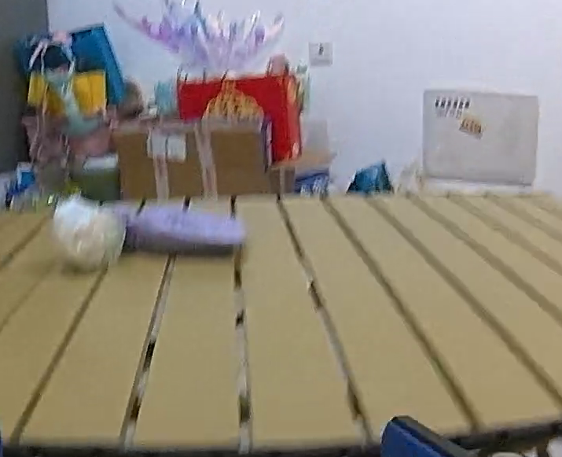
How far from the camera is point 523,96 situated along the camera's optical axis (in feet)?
6.585

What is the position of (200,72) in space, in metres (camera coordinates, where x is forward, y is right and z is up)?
(2.204, -0.301, 0.607)

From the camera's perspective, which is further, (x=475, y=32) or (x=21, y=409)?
(x=475, y=32)

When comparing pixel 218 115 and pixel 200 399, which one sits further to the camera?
pixel 218 115

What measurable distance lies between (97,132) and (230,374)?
6.770 feet

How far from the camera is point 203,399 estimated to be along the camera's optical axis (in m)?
0.307

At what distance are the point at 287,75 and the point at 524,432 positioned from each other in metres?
1.661

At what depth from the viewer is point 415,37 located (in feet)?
6.802

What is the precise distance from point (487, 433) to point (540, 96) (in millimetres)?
2017

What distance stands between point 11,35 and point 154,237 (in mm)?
2109

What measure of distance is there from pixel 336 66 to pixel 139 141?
837mm

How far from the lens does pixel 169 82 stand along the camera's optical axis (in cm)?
212.3

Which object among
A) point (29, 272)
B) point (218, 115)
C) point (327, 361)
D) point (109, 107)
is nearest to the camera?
point (327, 361)

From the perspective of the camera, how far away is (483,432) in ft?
0.899

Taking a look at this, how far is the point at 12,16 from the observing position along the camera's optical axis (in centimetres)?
220.0

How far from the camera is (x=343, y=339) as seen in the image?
377 mm

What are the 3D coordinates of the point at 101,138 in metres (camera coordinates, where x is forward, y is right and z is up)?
(2.235, -0.706, 0.368)

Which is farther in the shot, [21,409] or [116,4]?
[116,4]

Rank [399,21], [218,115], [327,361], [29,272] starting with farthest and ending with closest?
1. [399,21]
2. [218,115]
3. [29,272]
4. [327,361]

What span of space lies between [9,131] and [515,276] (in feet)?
7.330

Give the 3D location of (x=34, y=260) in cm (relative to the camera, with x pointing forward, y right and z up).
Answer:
(55.5, -24.9, -3.0)

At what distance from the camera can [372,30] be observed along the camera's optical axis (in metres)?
2.108

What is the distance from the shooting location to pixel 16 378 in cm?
32.5
